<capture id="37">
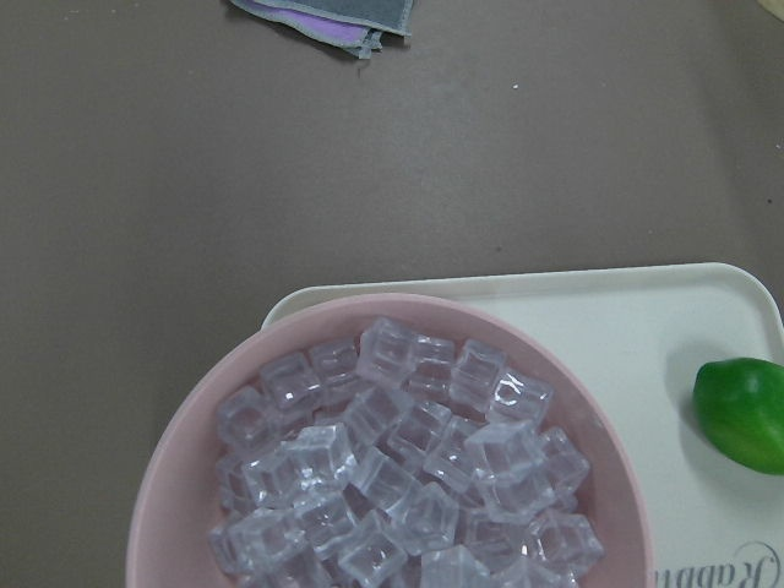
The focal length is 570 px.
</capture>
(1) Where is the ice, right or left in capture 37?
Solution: Right
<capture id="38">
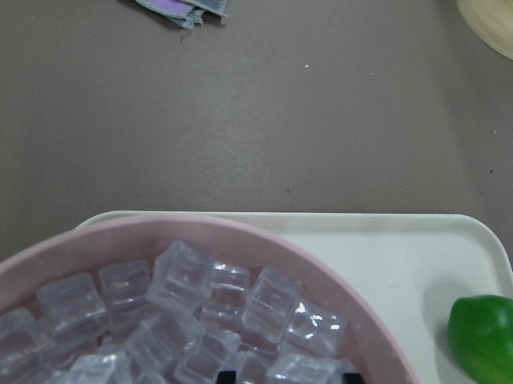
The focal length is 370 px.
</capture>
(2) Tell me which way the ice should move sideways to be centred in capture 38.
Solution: Right
